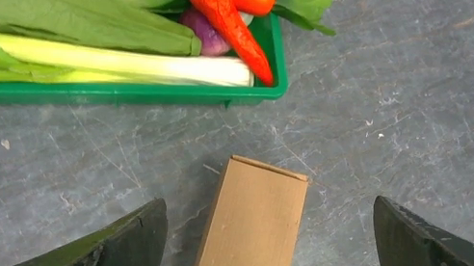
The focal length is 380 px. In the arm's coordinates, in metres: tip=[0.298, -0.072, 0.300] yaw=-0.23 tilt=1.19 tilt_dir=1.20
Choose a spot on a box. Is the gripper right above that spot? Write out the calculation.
Box: pixel (247, 250)
Spot straight below the gripper: (187, 252)
Offset right in the picture ≈ 0.053 m
Offset up in the picture ≈ 0.000 m
Picture right, in the arm's axes = (cos(yaw), sin(yaw)) = (cos(-0.23), sin(-0.23)) = (0.974, -0.228)
Picture up, in the arm's axes = (-sin(yaw), cos(yaw)) = (0.228, 0.974)
Move = offset right × picture right + offset up × picture up = 0.053 × (0.974, -0.228) + 0.000 × (0.228, 0.974) = (0.052, -0.012) m
New position = tip + move = (0.298, -0.072) + (0.052, -0.012) = (0.350, -0.084) m
Length of the move = √(0.052² + (-0.012)²) = 0.053 m
Lined up (within 0.02 m)? 0.053 ≥ 0.02, so no
